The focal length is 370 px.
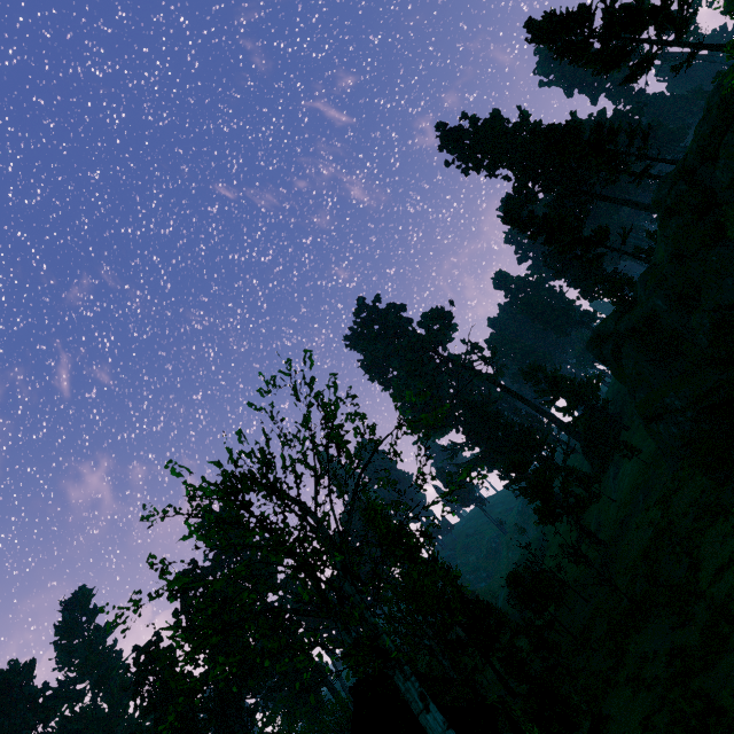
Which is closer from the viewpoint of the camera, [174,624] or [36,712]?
[174,624]

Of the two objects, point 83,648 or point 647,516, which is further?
point 83,648

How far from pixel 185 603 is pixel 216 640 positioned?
66.3 metres

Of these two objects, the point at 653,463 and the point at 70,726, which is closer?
the point at 653,463

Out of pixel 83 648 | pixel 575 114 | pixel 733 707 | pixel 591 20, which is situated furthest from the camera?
pixel 83 648

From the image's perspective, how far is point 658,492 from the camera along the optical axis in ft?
97.5

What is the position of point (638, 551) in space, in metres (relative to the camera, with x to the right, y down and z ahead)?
(19.40, 13.17, 26.25)

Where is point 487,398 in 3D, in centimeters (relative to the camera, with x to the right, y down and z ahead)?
(2602, 678, 7894)

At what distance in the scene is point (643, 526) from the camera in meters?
28.1

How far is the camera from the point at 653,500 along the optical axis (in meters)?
29.4

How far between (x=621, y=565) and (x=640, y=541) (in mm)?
4200

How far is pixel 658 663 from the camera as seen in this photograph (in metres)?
15.1

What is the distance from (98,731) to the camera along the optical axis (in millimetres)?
70125

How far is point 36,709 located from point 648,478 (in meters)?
119

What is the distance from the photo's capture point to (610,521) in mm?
42500

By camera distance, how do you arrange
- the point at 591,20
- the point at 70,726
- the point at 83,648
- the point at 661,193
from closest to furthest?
1. the point at 661,193
2. the point at 591,20
3. the point at 70,726
4. the point at 83,648

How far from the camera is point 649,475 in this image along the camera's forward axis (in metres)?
33.1

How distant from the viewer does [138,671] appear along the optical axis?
192ft

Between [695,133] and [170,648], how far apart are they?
300 ft

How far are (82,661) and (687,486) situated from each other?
112 metres

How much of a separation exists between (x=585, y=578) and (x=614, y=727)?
120 ft

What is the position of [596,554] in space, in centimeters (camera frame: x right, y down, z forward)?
(2908, 2371, 4641)

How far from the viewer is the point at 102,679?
7825cm
